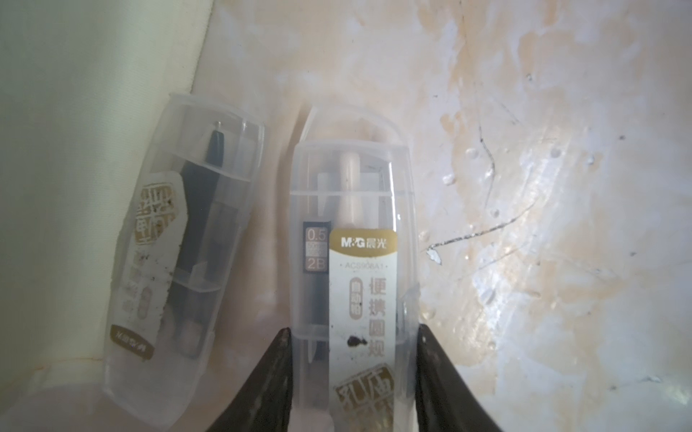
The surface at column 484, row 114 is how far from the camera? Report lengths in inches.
Roughly 3.6 in from the viewpoint.
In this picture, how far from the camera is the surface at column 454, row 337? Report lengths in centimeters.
It's roughly 9.9 cm from the lens.
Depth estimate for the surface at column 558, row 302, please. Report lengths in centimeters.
Maybe 9.3 cm.
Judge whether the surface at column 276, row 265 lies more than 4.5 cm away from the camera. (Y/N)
Y
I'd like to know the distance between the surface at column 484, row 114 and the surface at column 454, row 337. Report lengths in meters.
Around 0.084 m, point to point.
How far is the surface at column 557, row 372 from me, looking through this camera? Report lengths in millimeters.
Maybe 95 mm.
